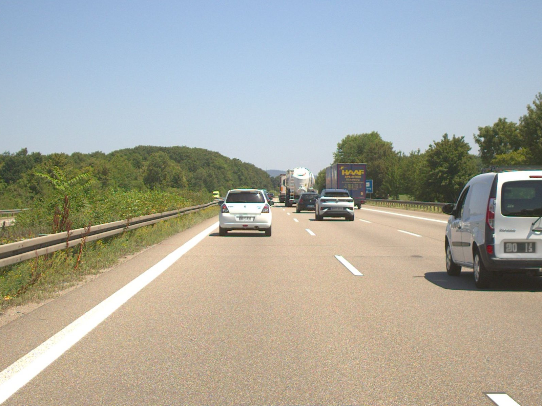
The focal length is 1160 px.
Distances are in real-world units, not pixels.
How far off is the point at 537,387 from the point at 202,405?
8.82 ft

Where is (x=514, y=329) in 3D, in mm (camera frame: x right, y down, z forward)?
(2703, 1392, 12900)

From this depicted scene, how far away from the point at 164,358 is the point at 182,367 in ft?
1.66

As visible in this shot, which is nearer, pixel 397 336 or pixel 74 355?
pixel 74 355

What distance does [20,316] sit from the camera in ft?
46.1

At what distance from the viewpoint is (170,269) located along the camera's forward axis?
72.0 feet

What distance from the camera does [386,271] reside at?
21.7 m

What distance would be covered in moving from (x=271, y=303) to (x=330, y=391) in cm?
703

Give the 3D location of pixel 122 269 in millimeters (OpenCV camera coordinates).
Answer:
(-2836, 1263, 22222)

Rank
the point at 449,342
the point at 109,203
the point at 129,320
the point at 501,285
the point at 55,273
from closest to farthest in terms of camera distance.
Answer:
the point at 449,342, the point at 129,320, the point at 501,285, the point at 55,273, the point at 109,203

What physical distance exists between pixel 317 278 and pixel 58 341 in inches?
356

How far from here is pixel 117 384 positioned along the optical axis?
9.06 m

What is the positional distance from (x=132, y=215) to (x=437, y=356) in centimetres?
2033

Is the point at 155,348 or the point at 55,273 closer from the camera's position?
the point at 155,348

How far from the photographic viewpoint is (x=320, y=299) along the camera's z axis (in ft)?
53.2

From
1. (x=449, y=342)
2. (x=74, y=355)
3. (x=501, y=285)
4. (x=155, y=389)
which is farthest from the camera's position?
(x=501, y=285)

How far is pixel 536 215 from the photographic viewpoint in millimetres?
16094

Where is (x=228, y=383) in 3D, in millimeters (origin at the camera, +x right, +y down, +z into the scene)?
(-341, 1423, 9199)

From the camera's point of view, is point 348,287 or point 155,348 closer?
point 155,348

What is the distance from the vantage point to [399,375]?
9542 mm

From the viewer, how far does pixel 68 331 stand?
1240 cm

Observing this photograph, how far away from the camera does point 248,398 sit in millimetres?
8519

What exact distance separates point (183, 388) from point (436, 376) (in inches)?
85.1
